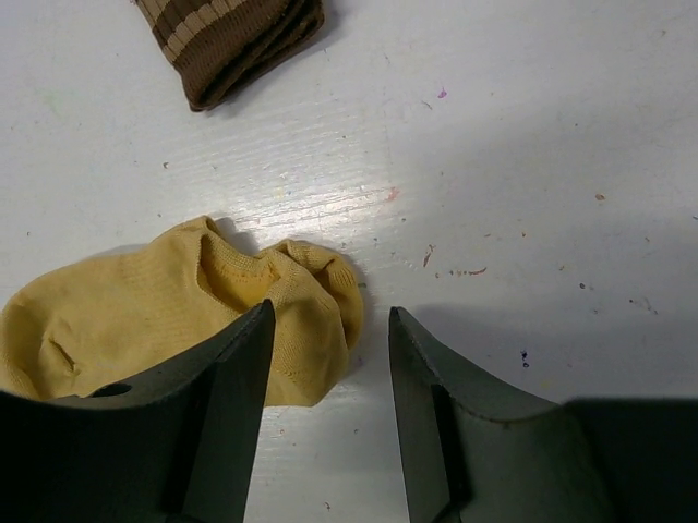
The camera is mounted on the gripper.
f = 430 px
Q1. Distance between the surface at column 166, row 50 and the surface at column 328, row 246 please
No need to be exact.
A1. I get 11 cm.

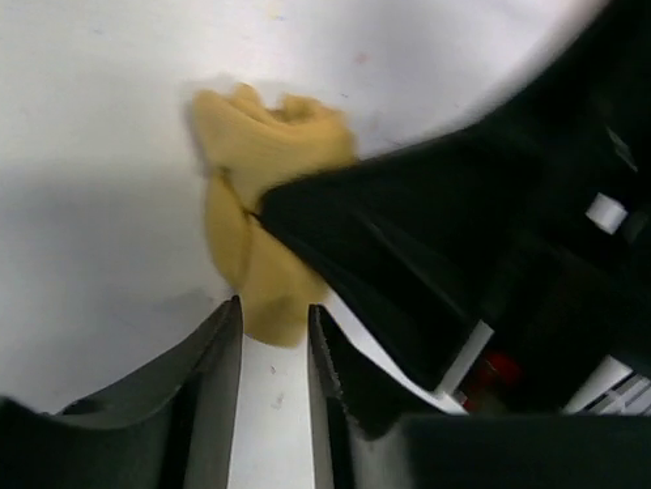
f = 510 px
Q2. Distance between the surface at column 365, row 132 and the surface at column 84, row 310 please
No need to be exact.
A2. I get 13 cm.

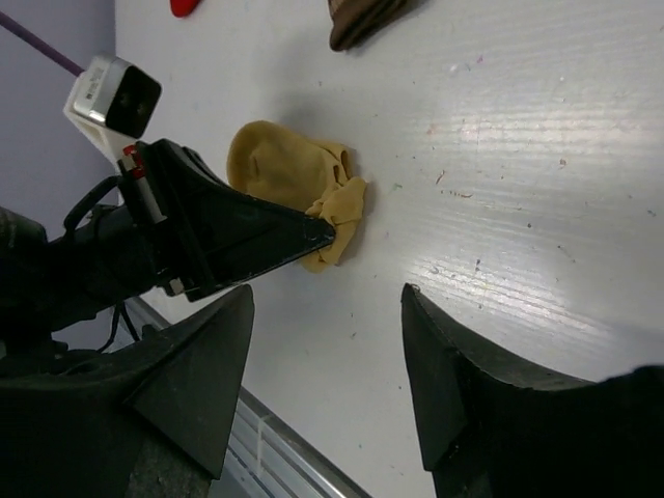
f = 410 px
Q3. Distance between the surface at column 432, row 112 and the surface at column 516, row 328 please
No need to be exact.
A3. I get 12 cm.

